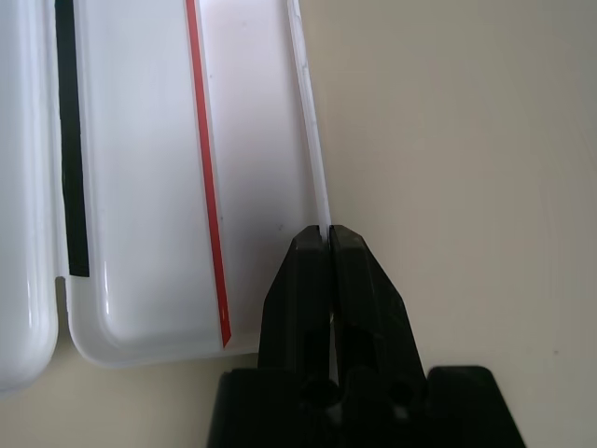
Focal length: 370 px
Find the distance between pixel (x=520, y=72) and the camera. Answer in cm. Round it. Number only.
13

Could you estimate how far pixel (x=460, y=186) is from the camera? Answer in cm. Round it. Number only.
12

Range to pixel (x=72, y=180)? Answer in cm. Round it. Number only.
12

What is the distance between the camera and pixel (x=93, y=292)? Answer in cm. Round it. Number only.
12

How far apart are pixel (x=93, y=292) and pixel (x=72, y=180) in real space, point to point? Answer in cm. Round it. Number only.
4

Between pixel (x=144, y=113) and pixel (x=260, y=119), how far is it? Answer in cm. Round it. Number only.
4

